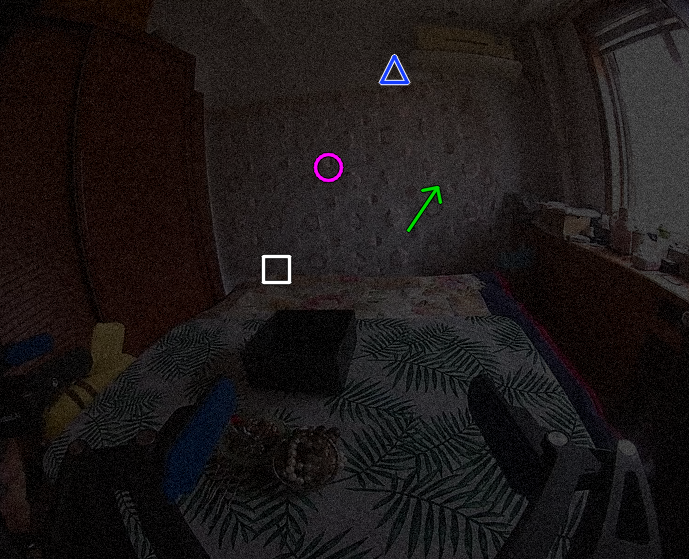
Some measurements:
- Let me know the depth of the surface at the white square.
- 2.36m.
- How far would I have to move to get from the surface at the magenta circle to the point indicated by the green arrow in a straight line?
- 0.83m.
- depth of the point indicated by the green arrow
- 1.99m.
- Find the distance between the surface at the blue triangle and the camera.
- 1.74m.
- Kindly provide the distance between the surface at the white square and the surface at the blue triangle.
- 1.91m.
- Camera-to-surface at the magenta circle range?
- 2.06m.
